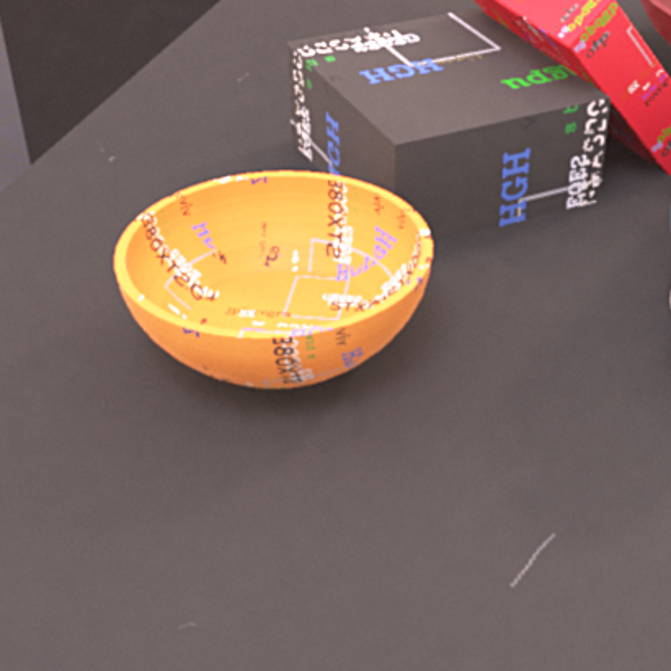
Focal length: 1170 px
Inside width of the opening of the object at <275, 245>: 8 centimeters
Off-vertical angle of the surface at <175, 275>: 36 degrees
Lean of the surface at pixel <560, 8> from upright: 49 degrees
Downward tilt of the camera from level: 36 degrees
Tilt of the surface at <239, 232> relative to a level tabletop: 59 degrees
